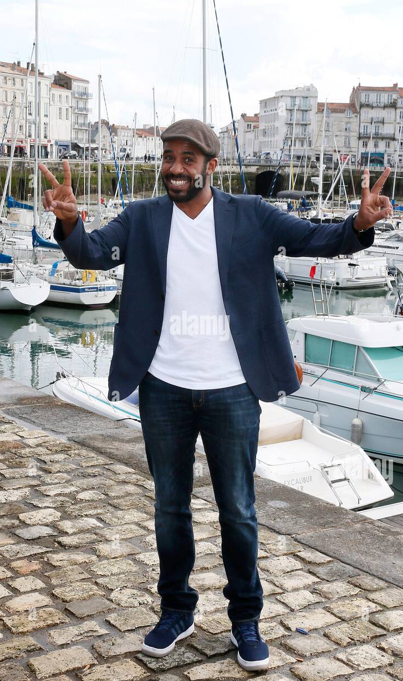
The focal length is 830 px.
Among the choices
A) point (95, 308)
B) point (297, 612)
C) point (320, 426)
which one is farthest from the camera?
point (95, 308)

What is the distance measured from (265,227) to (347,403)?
9.92 meters

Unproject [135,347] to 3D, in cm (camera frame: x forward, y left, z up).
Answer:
(301, 24, -2)

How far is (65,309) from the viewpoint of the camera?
1106 inches

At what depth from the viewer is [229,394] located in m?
2.94

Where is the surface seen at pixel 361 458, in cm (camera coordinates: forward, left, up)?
(978, -189, -139)

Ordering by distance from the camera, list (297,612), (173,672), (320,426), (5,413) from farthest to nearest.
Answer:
(320,426)
(5,413)
(297,612)
(173,672)

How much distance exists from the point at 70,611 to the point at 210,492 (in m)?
1.77

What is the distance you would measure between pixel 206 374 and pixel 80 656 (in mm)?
1180

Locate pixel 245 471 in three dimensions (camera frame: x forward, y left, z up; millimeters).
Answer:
(3023, -160, -479)

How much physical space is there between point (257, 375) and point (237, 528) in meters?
0.58

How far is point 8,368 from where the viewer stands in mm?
20013

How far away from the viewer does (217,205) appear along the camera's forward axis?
9.98ft

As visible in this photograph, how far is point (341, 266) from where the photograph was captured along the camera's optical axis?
3484 centimetres

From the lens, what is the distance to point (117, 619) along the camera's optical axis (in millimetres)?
3427

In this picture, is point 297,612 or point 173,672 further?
point 297,612

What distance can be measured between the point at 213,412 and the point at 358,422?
9.70 m

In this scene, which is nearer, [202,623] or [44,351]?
[202,623]

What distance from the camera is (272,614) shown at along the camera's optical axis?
11.5 feet

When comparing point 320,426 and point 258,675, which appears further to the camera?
point 320,426

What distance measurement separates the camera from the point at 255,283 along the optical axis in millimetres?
3015

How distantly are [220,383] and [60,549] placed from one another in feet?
5.67

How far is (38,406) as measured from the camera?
7.15 m
